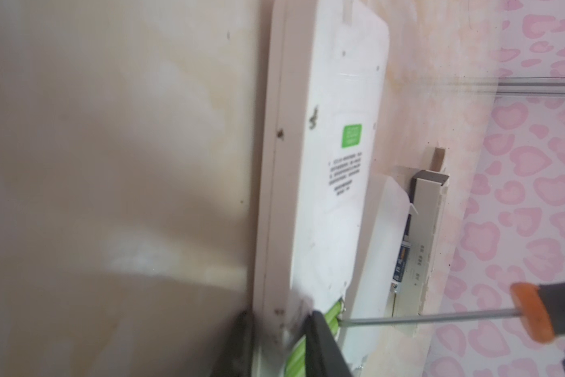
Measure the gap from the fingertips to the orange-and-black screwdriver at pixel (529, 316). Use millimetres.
93 mm
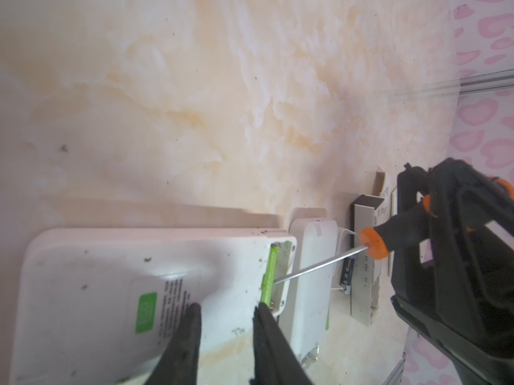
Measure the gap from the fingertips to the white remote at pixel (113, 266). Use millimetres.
51 mm
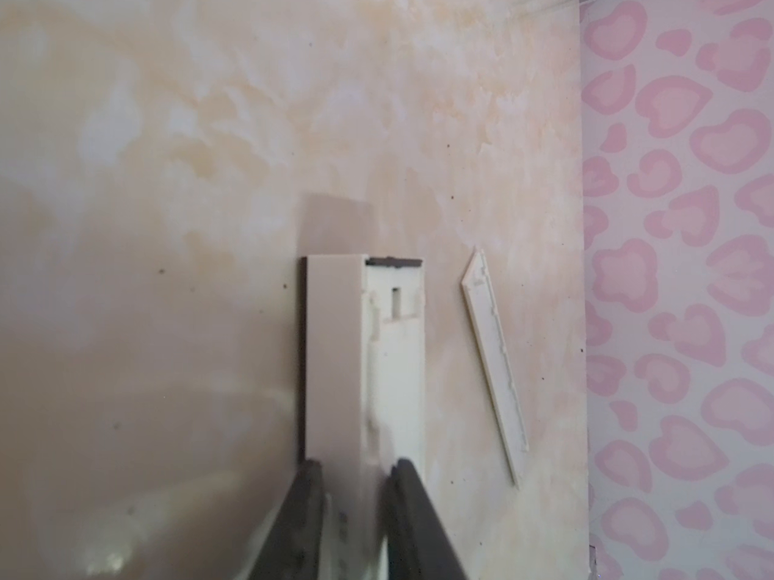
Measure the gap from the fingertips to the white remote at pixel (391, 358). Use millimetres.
29 mm
